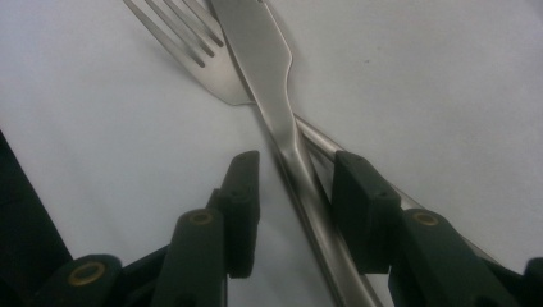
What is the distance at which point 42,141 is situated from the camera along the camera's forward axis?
0.390ft

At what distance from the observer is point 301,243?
0.368 feet

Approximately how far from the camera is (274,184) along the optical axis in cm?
11.5

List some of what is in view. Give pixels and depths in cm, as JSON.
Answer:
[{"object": "fork", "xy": [192, 49], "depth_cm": 11.9}, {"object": "knife", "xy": [269, 77], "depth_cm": 11.0}]

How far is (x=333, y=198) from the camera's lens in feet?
0.34

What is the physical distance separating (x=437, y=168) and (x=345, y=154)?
0.05 meters

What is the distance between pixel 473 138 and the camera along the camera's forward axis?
0.375 ft

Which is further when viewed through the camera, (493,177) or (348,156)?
(493,177)

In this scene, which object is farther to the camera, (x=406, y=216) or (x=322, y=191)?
(x=322, y=191)

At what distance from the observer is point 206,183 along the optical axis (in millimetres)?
116

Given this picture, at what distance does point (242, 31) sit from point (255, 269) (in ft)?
0.32

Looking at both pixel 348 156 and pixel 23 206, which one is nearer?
pixel 348 156

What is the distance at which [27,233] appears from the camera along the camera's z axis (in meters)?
0.12

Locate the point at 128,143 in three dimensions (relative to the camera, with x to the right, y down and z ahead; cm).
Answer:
(-6.1, -0.4, 11.8)

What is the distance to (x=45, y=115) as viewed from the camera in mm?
120

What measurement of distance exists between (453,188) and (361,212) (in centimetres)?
6.5

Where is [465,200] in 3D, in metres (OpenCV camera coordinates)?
(0.079, 0.019, 0.112)

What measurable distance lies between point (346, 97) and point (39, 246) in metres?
0.14
